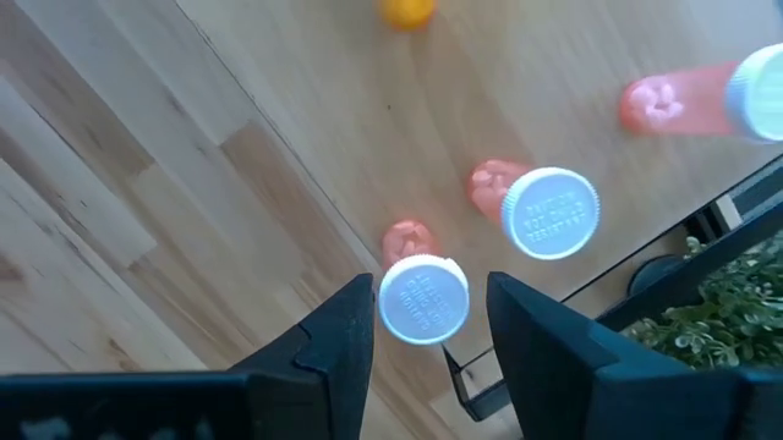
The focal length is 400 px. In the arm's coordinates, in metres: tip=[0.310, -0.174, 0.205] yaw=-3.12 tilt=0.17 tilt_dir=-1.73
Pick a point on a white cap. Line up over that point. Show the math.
White cap: at (422, 292)
Going straight down, the gripper lands at: (438, 287)
Gap right in the picture ~ -0.005 m
Gap up in the picture ~ 0.001 m
Picture right, in the arm's axes = (cos(yaw), sin(yaw)) = (cos(-3.12), sin(-3.12)) = (-1.000, -0.022)
Picture up, in the arm's axes = (-sin(yaw), cos(yaw)) = (0.022, -1.000)
Move = gap right * picture right + gap up * picture up = -0.005 * (-1.000, -0.022) + 0.001 * (0.022, -1.000) = (0.005, -0.001) m
Goal = tip + move = (0.310, -0.174) + (0.005, -0.001) = (0.315, -0.175) m
Distance to move = sqrt(0.005**2 + (-0.001)**2) = 0.005 m
Lined up before the move (within 0.02 m)? 0.005 < 0.02, so yes
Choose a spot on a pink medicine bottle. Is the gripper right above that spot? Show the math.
Pink medicine bottle: at (718, 99)
Going straight down, the gripper lands at: (438, 287)
Gap right in the picture ~ 0.085 m
Gap up in the picture ~ 0.052 m
Picture right, in the arm's axes = (cos(yaw), sin(yaw)) = (cos(-3.12), sin(-3.12)) = (-1.000, -0.022)
Picture up, in the arm's axes = (-sin(yaw), cos(yaw)) = (0.022, -1.000)
Move = gap right * picture right + gap up * picture up = 0.085 * (-1.000, -0.022) + 0.052 * (0.022, -1.000) = (-0.084, -0.054) m
Goal = tip + move = (0.310, -0.174) + (-0.084, -0.054) = (0.226, -0.228) m
Distance to move = sqrt((-0.084)**2 + (-0.054)**2) = 0.100 m
Lined up (within 0.02 m)? 0.100 >= 0.02, so no
